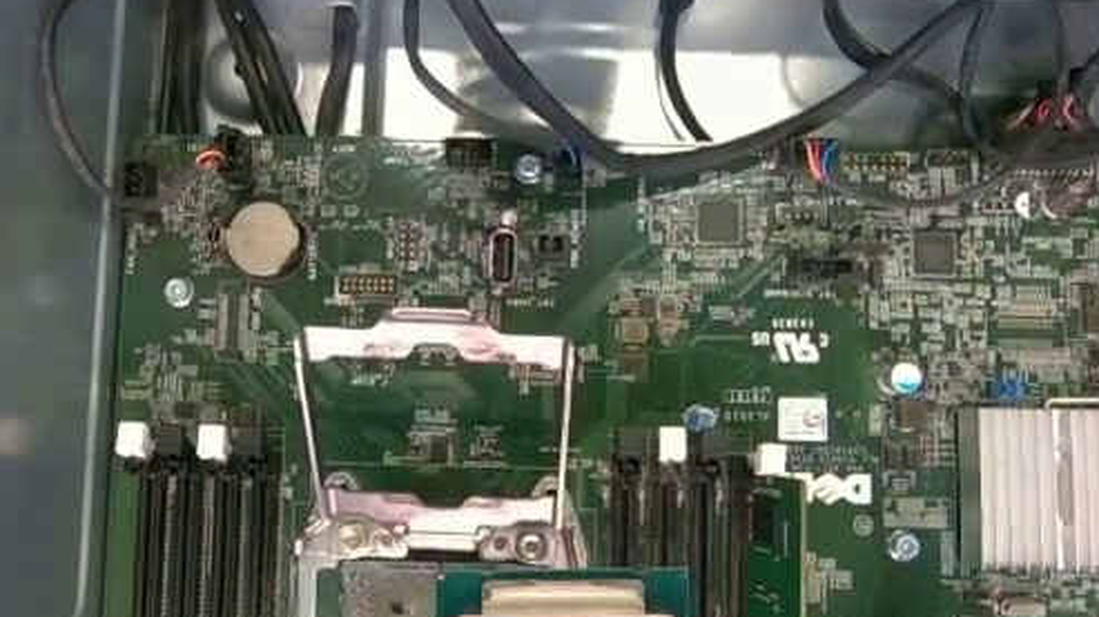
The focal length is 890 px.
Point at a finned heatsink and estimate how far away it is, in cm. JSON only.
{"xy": [1055, 491], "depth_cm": 22.0}
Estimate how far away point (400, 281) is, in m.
0.239
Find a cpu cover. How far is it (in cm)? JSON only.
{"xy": [455, 339], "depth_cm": 23.7}
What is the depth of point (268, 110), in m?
0.254
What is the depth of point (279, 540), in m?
0.233
